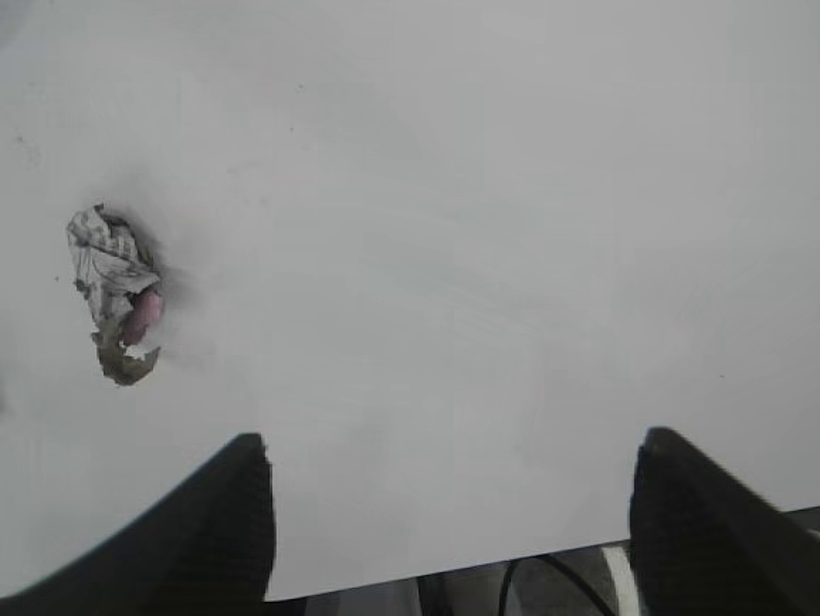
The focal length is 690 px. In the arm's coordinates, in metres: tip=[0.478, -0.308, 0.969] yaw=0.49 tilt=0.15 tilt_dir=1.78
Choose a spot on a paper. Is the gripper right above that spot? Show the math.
Paper: at (118, 281)
Going straight down, the gripper lands at: (422, 248)
Gap right in the image ≈ -0.118 m
Gap up in the image ≈ -0.009 m
Image right, in the arm's axes = (cos(yaw), sin(yaw)) = (cos(0.49), sin(0.49)) = (0.882, 0.471)
Image up, in the arm's axes = (-sin(yaw), cos(yaw)) = (-0.471, 0.882)
Move = gap right * image right + gap up * image up = -0.118 * (0.882, 0.471) + (-0.009) * (-0.471, 0.882) = (-0.100, -0.064) m
New position = tip + move = (0.478, -0.308) + (-0.100, -0.064) = (0.378, -0.372) m
Length of the move = sqrt((-0.100)^2 + (-0.064)^2) = 0.119 m
Lined up (within 0.02 m)? 0.119 >= 0.02, so no
